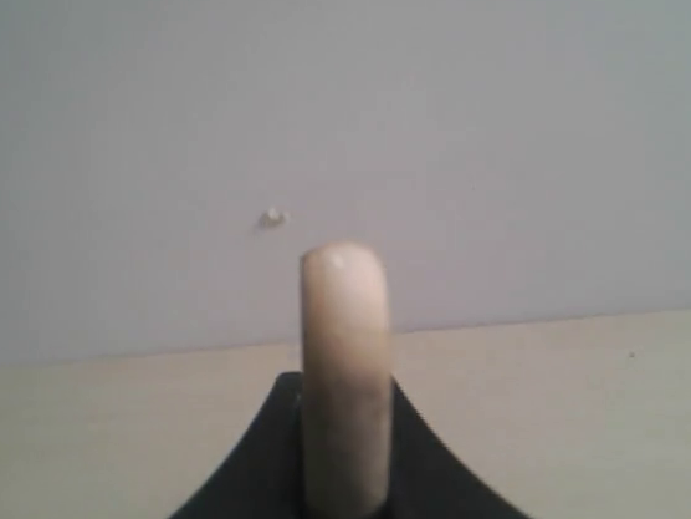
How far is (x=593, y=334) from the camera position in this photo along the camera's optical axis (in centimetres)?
50.5

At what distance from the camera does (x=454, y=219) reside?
51.5 centimetres

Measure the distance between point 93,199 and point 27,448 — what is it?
0.221m

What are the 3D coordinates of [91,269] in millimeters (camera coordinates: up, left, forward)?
(-10, 247, 590)

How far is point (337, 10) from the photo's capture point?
460mm

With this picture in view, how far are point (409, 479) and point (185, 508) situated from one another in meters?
0.028

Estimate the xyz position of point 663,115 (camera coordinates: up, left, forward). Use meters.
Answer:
(0.106, -0.232, 0.459)

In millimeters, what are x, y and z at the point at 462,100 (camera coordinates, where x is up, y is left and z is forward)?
(123, -90, 475)

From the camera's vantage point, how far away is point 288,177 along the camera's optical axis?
0.522 meters

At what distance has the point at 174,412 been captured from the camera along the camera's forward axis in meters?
0.517

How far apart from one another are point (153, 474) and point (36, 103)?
33.0 centimetres

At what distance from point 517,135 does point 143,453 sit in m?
0.380

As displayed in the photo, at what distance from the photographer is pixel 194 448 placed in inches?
18.43

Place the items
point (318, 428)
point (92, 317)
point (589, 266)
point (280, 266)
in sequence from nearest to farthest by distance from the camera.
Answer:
point (318, 428) → point (589, 266) → point (280, 266) → point (92, 317)

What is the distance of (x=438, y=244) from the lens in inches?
20.70

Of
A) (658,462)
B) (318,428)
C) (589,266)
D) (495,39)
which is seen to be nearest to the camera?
(318,428)

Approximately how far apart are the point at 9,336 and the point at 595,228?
1.902ft

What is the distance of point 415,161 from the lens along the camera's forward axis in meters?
0.500

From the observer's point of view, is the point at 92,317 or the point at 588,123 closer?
the point at 588,123

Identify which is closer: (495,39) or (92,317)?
(495,39)

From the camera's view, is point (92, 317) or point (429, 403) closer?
point (429, 403)

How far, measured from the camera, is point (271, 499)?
0.076 meters

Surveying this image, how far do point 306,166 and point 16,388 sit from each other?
37.1 cm
